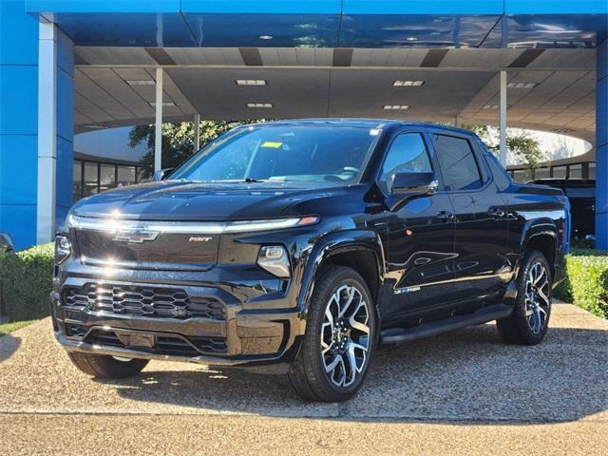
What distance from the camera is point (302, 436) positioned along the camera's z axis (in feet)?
13.5

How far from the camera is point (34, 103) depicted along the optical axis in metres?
12.7

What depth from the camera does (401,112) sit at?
22.5 metres

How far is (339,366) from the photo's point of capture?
15.7 ft

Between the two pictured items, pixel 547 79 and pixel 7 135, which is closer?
pixel 7 135

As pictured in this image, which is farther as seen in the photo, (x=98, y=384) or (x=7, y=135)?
(x=7, y=135)

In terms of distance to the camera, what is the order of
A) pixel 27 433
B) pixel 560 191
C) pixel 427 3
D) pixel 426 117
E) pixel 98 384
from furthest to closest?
pixel 426 117 → pixel 427 3 → pixel 560 191 → pixel 98 384 → pixel 27 433

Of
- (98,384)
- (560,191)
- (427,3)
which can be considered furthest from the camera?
(427,3)

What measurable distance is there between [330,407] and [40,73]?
10111 mm

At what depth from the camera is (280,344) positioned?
4.32m

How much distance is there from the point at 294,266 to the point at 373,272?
909 millimetres

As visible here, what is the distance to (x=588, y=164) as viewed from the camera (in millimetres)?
35812

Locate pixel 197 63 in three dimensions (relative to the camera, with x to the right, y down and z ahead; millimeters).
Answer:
(-2344, -3616, 16203)

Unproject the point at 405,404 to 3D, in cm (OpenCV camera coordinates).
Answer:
(66, 115, 480)

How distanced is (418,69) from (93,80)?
26.2 ft

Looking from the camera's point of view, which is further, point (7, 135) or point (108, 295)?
point (7, 135)

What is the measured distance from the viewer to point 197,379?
17.5 ft

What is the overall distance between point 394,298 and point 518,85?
14.5 meters

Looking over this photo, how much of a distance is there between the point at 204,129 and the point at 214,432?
1053 inches

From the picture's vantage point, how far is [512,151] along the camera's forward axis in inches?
1278

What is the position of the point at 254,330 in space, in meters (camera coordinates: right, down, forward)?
(-0.29, 0.59, 4.26)

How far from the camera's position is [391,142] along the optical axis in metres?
5.55

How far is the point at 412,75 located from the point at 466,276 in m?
11.8
